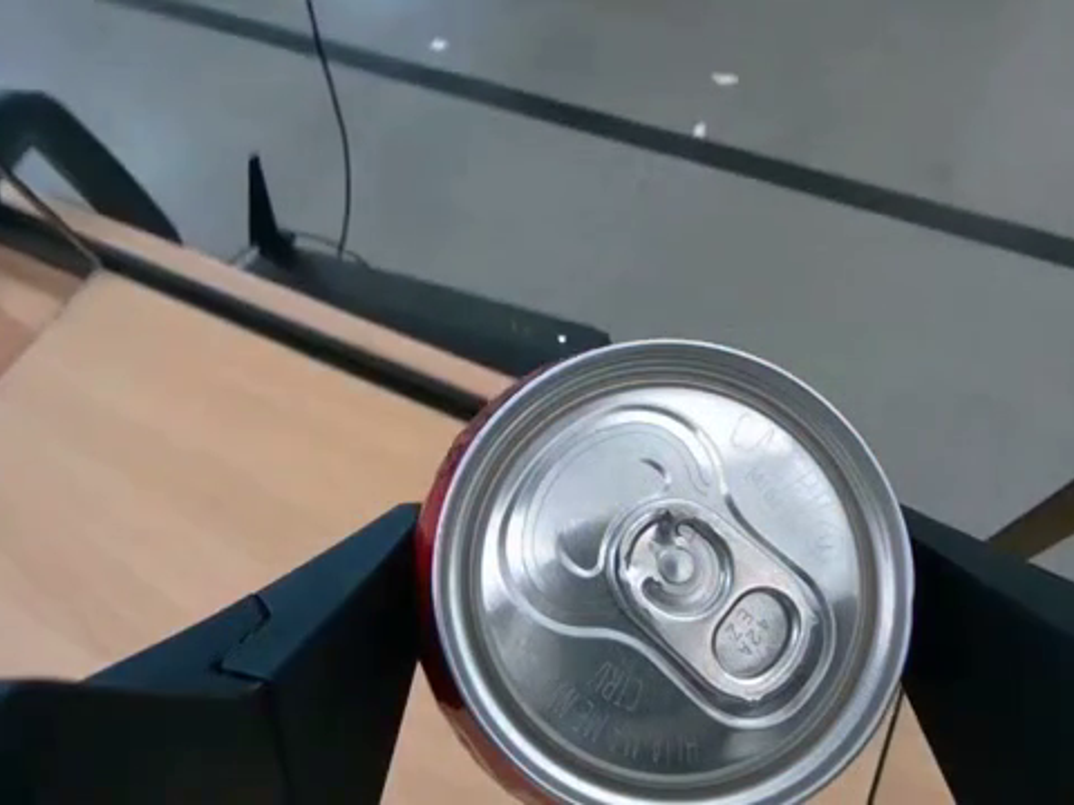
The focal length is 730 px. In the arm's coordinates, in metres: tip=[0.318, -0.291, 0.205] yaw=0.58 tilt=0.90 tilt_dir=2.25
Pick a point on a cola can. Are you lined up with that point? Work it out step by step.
Cola can: at (667, 562)
Where the gripper would land, going straight down: (659, 530)
Error right in the picture ≈ 0.001 m
Error up in the picture ≈ -0.011 m
Picture right, in the arm's axes = (cos(yaw), sin(yaw)) = (cos(0.58), sin(0.58)) = (0.836, 0.548)
Picture up, in the arm's axes = (-sin(yaw), cos(yaw)) = (-0.548, 0.836)
Move = error right * picture right + error up * picture up = 0.001 * (0.836, 0.548) + (-0.011) * (-0.548, 0.836) = (0.007, -0.009) m
Goal = tip + move = (0.318, -0.291) + (0.007, -0.009) = (0.325, -0.300) m
Length of the move = sqrt(0.007^2 + (-0.009)^2) = 0.011 m
Lined up (within 0.02 m)? 0.011 < 0.02, so yes
